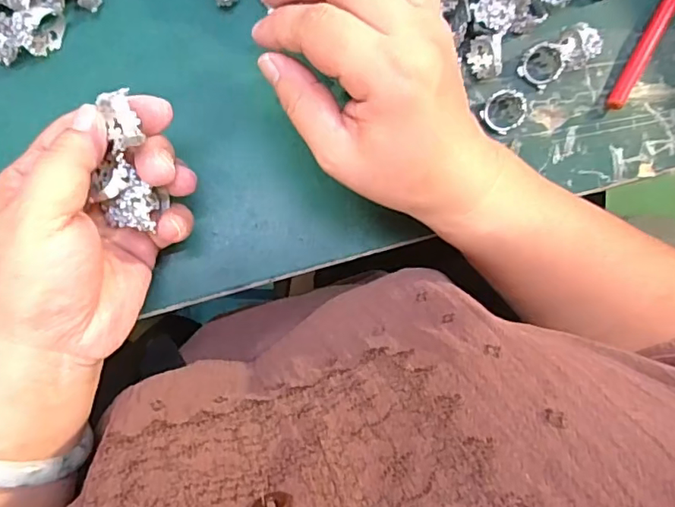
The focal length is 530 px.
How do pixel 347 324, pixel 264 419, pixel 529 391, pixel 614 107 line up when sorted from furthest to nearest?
1. pixel 614 107
2. pixel 347 324
3. pixel 264 419
4. pixel 529 391

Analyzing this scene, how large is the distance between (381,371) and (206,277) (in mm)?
118

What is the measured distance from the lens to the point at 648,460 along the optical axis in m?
0.160

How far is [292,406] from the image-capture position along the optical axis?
0.679ft

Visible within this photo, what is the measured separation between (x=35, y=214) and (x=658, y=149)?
335 mm

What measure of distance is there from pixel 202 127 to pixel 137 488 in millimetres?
182

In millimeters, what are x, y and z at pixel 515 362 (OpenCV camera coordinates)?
(63, 39, 192)

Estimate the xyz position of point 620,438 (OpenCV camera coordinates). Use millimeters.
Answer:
(86, 56, 166)

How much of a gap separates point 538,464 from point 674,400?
6.6cm

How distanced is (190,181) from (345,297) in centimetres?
10.4

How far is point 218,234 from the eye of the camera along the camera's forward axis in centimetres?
28.4

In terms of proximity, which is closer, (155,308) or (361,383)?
(361,383)

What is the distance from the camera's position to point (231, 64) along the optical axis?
28.4cm

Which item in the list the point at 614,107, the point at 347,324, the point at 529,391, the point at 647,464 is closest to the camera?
the point at 647,464

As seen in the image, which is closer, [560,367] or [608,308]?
[560,367]

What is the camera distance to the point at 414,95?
206 millimetres

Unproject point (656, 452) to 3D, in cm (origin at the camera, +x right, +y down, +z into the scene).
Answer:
(9.4, 5.9, 16.2)

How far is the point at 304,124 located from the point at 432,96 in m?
0.057

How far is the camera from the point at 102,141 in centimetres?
21.5

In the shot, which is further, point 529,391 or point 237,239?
point 237,239

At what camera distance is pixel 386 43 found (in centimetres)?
20.4

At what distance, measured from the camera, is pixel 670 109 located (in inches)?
13.14

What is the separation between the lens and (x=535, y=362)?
0.192 metres
